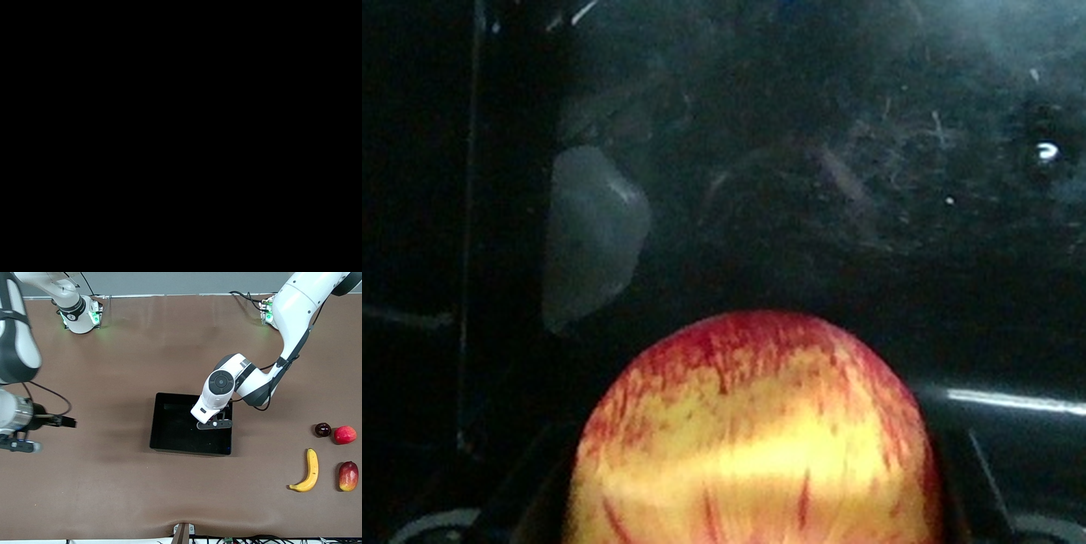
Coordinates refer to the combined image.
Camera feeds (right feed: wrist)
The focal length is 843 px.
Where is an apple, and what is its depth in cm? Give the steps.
Location: (753, 501)
Endpoints: (569, 498), (942, 498)
Apparent size = 942 - 569 = 373 px
Actual size ≈ 5.8 cm
Depth = focal length * actual size / apparent size = 843 * 5.8 / 373 = 13.1 cm
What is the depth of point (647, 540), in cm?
11.9
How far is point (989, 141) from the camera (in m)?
0.216
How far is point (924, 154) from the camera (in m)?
0.217
